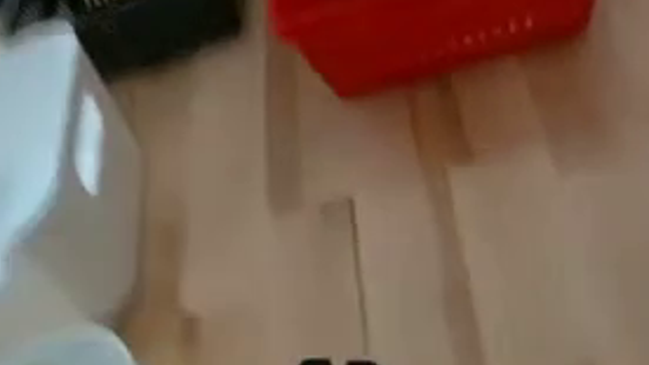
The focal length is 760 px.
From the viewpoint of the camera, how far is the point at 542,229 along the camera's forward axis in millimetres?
311

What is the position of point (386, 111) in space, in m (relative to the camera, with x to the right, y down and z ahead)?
(0.029, -0.034, 0.383)

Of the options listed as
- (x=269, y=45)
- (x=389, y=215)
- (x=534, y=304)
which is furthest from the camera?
(x=269, y=45)

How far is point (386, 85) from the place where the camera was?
1.275 ft

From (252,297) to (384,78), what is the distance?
128mm

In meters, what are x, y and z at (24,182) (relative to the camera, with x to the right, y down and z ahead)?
(-0.181, 0.000, 0.448)

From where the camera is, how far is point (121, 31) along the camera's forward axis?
0.45 metres

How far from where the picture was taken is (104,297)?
0.35 metres

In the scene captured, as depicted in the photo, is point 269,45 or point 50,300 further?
point 269,45

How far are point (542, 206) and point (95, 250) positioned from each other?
198 mm

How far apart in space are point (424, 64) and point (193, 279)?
0.494 ft

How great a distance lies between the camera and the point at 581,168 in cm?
32.4

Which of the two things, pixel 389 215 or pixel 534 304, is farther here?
pixel 389 215

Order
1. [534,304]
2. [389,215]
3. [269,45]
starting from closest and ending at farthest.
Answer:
1. [534,304]
2. [389,215]
3. [269,45]

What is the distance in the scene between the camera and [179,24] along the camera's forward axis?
453 mm

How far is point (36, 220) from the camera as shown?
0.31 m

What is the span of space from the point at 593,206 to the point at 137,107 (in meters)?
0.27

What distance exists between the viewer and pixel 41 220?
1.018 ft

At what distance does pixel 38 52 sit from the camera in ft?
1.33

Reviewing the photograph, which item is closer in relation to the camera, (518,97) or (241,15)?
(518,97)

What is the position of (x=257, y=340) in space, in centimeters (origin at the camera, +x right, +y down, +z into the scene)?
(-2.9, 6.8, 32.1)

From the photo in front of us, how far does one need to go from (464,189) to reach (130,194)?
0.561 ft

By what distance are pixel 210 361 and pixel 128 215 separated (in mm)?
100
